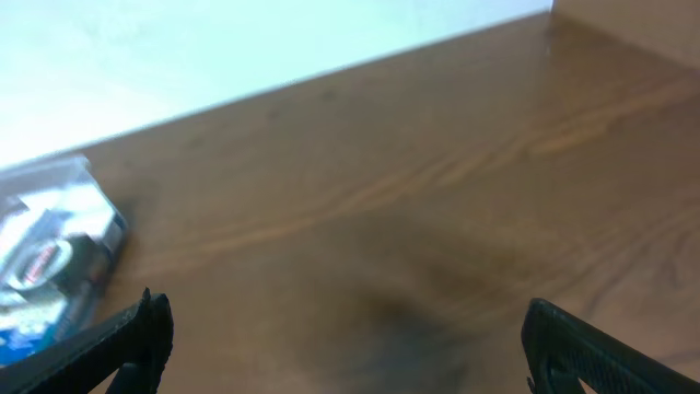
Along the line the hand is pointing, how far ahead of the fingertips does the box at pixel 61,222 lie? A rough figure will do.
27 centimeters ahead.

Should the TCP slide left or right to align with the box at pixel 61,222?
The box at pixel 61,222? left.

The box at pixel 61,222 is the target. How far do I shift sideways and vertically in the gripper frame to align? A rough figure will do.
The gripper should go 32 centimeters left and 12 centimeters down.

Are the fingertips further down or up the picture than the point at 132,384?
In the picture, the fingertips appear further up.

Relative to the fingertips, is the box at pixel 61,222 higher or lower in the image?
The box at pixel 61,222 is higher in the image.

